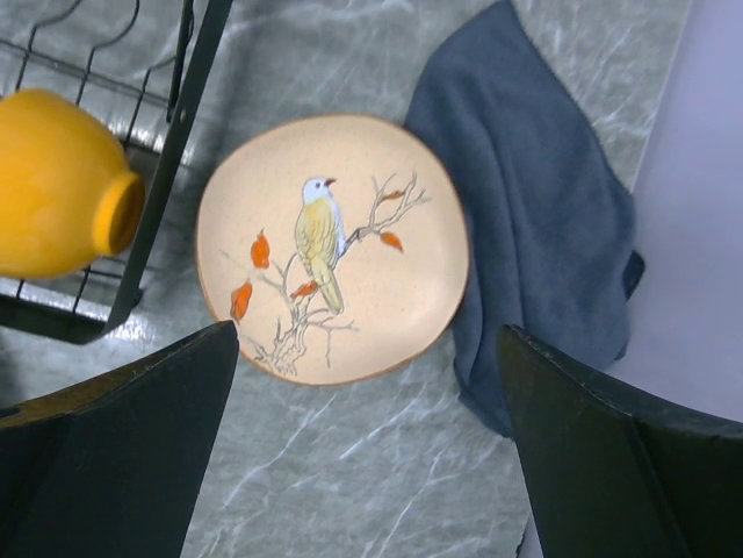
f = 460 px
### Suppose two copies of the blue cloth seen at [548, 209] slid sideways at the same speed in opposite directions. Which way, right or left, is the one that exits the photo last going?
left

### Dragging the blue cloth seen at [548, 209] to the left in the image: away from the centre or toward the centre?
toward the centre

